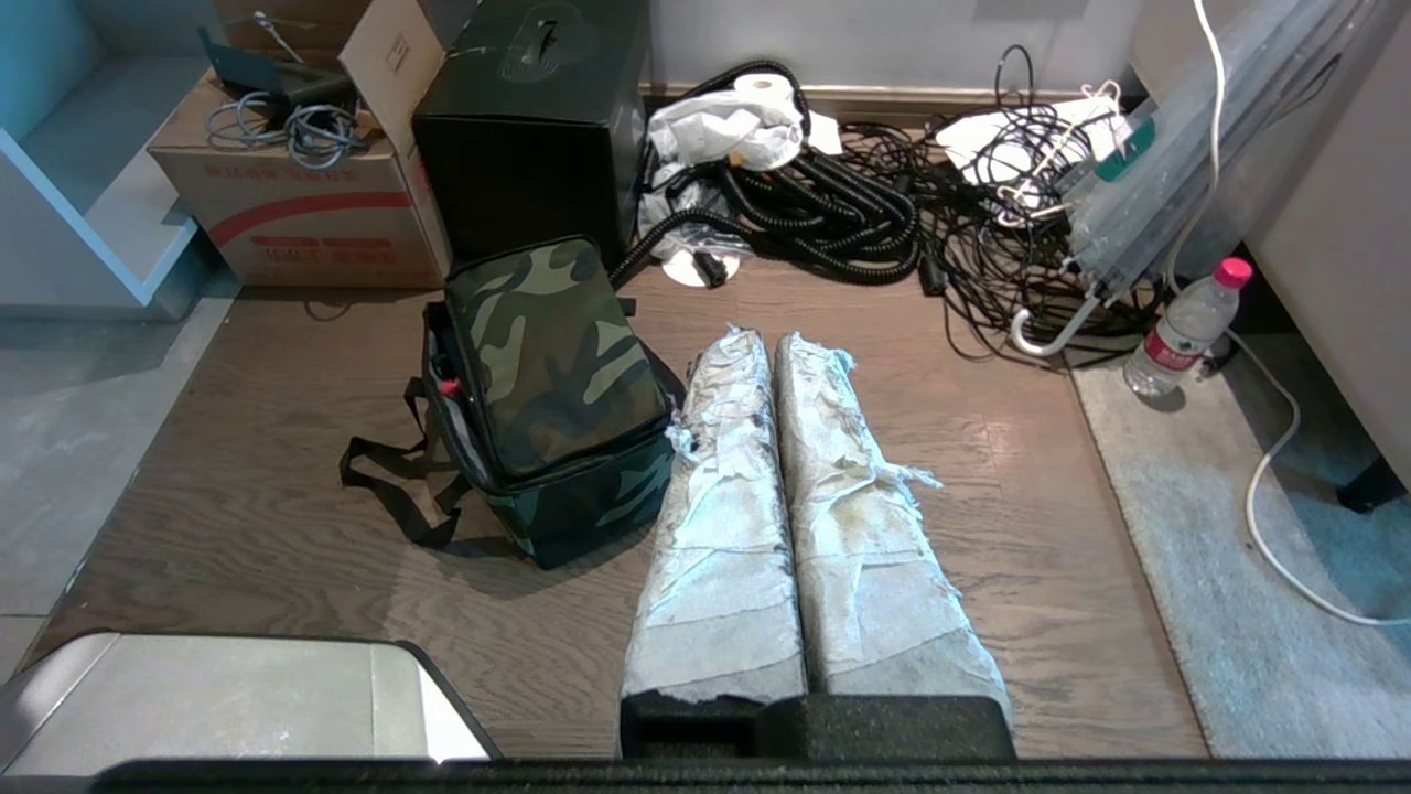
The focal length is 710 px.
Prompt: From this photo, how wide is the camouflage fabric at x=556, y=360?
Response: It's about 16.8 centimeters across.

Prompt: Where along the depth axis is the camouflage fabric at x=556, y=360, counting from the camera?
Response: Depth: 74.6 centimeters.

